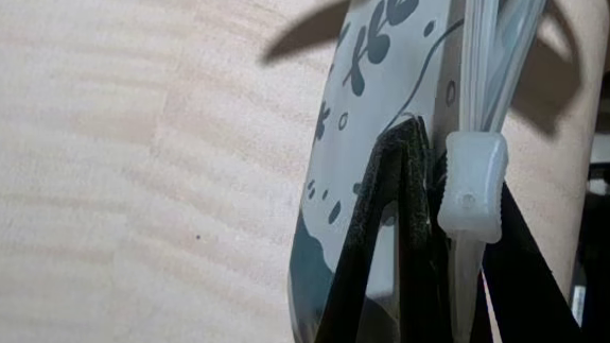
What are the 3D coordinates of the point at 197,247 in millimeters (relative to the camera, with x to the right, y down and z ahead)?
(-29, 21, 191)

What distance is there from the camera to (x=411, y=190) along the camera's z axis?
0.104 m

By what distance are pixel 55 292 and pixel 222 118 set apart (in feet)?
0.211

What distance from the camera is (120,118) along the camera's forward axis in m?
0.202

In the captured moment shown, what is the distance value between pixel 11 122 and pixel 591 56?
0.175 m

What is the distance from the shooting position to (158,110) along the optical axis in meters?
0.202

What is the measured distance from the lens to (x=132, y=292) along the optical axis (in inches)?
7.43

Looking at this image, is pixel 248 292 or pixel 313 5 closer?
pixel 248 292

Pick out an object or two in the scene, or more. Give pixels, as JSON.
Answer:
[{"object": "white zip slider", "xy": [473, 184]}]

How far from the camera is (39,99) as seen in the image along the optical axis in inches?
8.06

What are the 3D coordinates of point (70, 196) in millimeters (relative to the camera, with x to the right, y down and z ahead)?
(-64, 7, 197)

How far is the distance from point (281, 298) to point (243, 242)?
0.73 inches

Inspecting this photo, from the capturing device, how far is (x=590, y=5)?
0.701 feet

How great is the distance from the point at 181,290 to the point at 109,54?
0.240 feet

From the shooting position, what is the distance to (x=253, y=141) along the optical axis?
0.198 m

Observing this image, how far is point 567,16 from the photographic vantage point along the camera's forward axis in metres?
0.210
